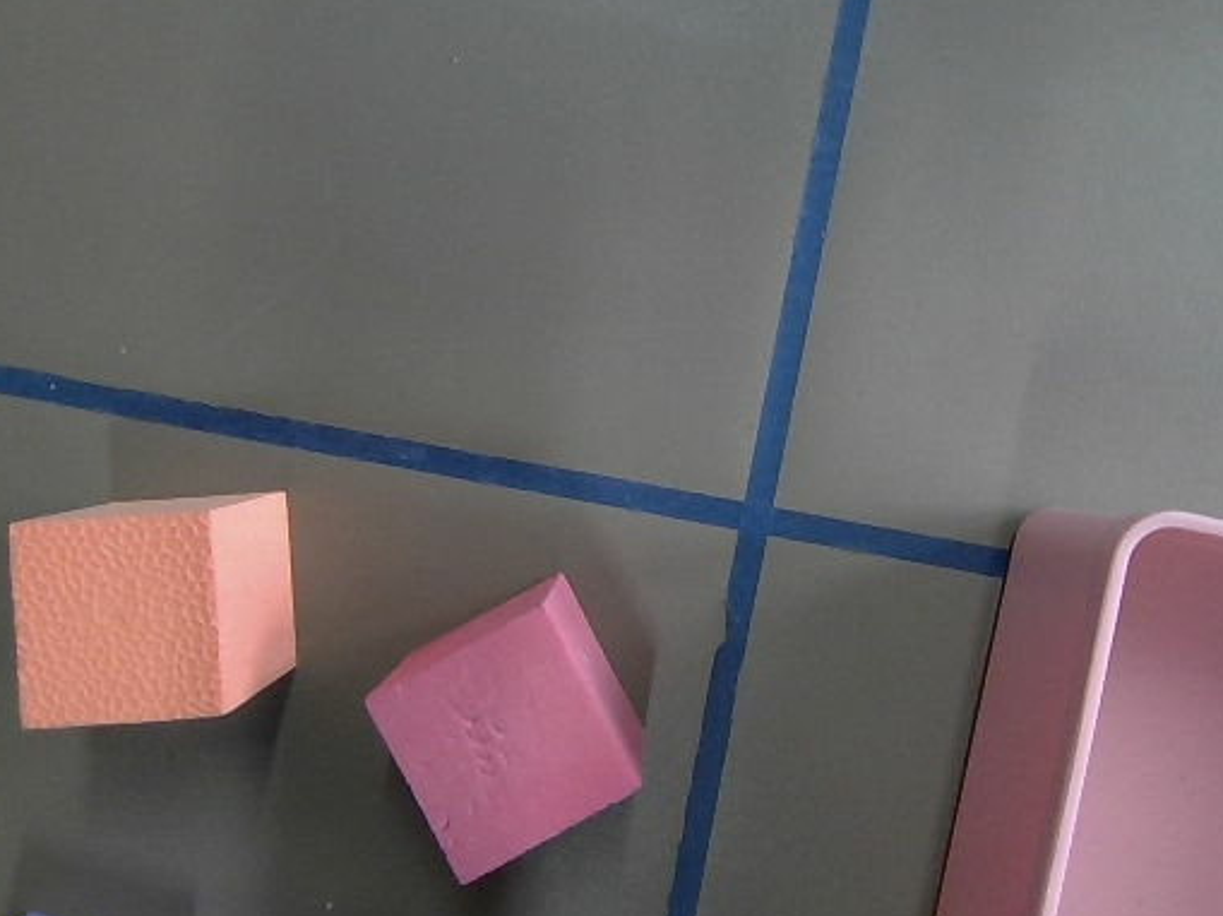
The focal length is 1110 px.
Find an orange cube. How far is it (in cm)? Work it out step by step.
Position in the image: (150, 602)
Edges: (14, 619), (292, 602)
Size in pixels = √((292 - 14)² + (619 - 602)²) = 279 px
Physical size ≈ 8.2 cm
Depth = focal length · physical size / size in pixels = 1110 · 8.2 / 279 = 32.6 cm
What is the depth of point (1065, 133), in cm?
37.8
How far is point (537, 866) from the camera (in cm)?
38.1
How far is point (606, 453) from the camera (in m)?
0.380
